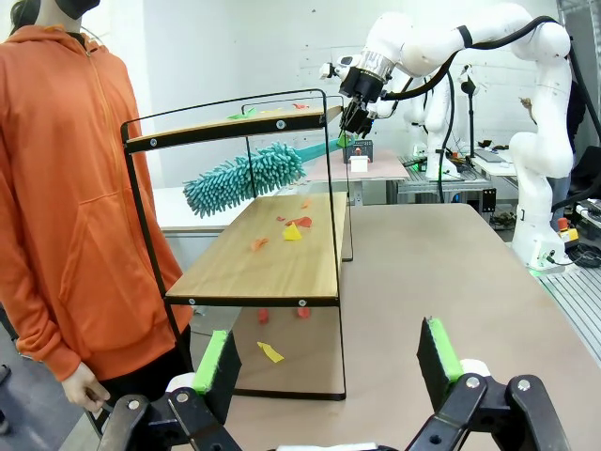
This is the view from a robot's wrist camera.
I need to know which is nearer the camera, the surface at column 303, row 399 or the surface at column 403, row 176.
the surface at column 303, row 399
Let me know the depth of the surface at column 211, row 270. Measure in meters.
0.414 m
Let me know the depth of the surface at column 105, row 304. Measure in meters.
0.519 m
